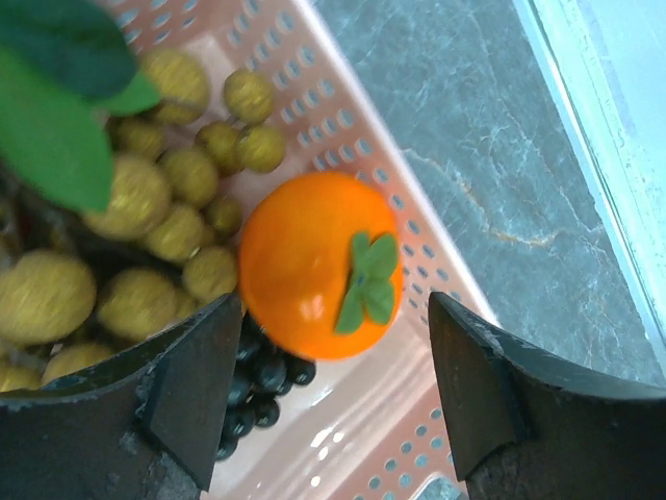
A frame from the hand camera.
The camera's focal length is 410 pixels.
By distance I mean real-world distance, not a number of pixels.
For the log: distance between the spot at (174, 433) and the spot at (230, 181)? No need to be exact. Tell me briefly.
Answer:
Somewhere around 156 millimeters.
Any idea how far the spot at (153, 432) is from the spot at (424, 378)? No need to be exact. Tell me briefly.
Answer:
Straight line: 238 millimeters.
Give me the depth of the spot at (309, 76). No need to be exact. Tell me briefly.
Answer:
It's about 178 millimeters away.
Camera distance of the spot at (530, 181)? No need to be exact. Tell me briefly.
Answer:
Its depth is about 324 millimeters.
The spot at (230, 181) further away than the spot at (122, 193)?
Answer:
yes
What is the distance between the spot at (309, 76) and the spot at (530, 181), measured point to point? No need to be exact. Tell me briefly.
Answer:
roughly 222 millimeters
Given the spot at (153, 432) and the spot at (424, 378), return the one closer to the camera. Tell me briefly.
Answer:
The spot at (153, 432) is closest.
